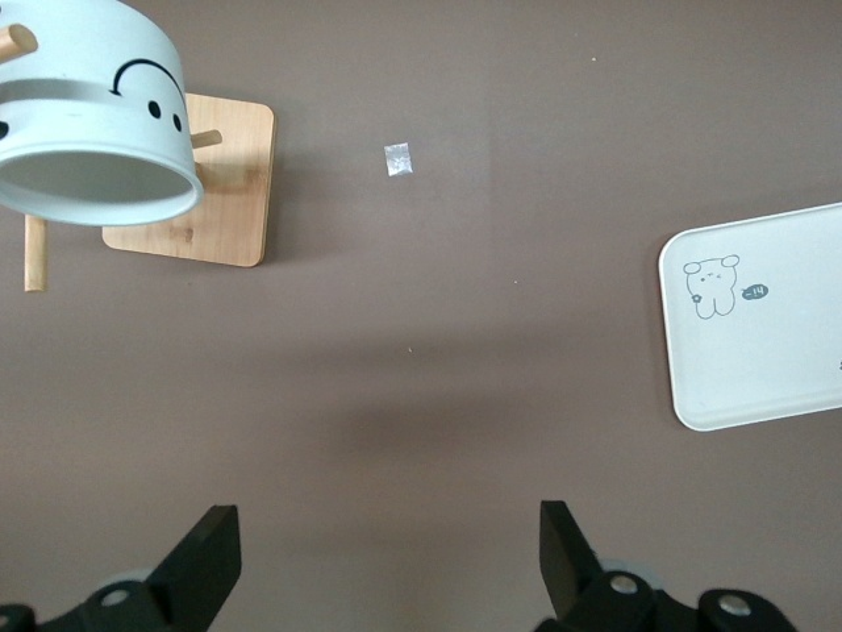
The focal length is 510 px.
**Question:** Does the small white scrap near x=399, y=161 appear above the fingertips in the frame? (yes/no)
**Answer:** Yes.

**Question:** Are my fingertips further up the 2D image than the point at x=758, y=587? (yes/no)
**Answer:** Yes.

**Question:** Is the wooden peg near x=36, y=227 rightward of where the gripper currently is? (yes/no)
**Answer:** No.

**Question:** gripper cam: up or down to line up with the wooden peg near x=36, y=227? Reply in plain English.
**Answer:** Looks like up.

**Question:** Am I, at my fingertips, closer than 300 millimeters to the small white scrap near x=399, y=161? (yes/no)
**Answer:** No.

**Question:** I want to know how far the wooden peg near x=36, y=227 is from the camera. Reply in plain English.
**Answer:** That's 284 millimeters.

